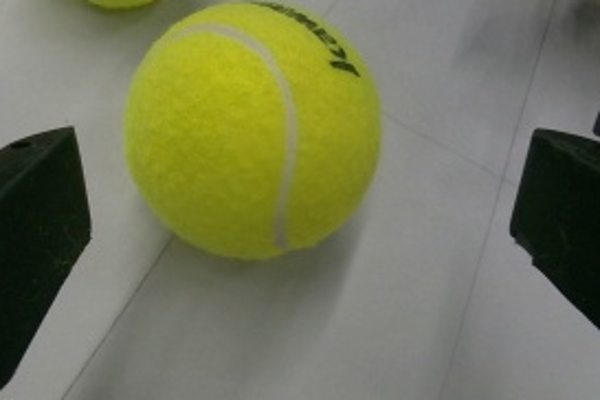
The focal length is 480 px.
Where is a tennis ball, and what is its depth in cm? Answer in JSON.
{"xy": [251, 110], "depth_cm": 9.6}
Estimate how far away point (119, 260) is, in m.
0.138
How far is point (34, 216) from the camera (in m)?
0.076
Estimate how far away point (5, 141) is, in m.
0.148
